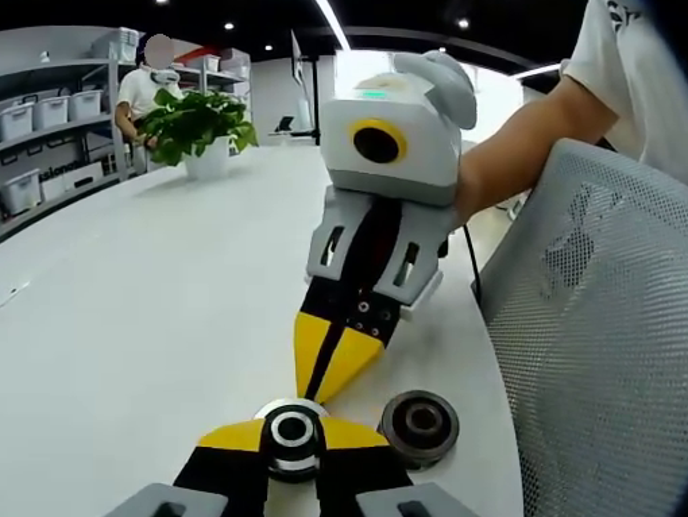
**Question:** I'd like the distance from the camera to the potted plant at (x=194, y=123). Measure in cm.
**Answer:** 65.4 cm

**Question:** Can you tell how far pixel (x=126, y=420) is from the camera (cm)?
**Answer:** 11.3 cm

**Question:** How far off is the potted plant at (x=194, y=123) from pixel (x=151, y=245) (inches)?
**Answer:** 19.5 in

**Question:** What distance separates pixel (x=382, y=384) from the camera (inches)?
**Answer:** 6.5 in

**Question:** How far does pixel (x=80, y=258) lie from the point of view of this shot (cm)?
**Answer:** 30.6 cm

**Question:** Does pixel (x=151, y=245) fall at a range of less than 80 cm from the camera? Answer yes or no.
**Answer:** yes

